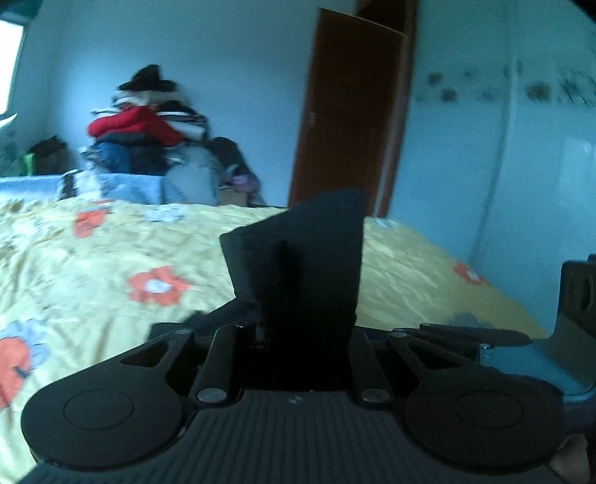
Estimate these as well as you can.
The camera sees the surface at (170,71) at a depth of 181.1 cm.
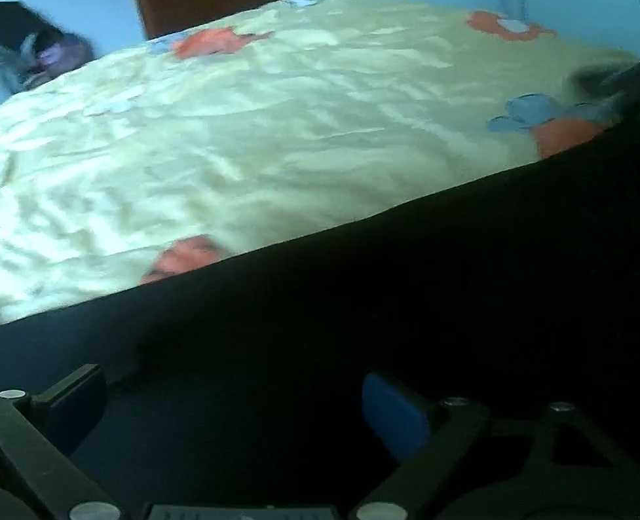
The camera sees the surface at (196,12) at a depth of 209.2 cm.
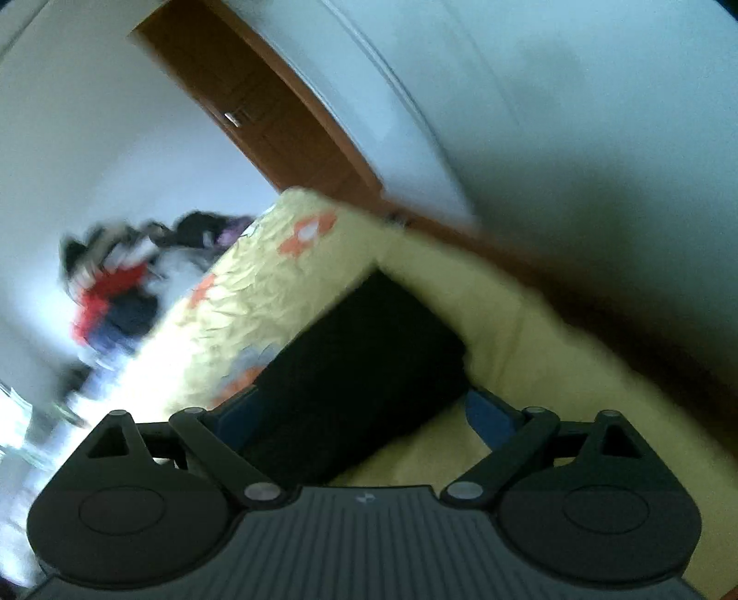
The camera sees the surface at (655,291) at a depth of 42.5 cm.
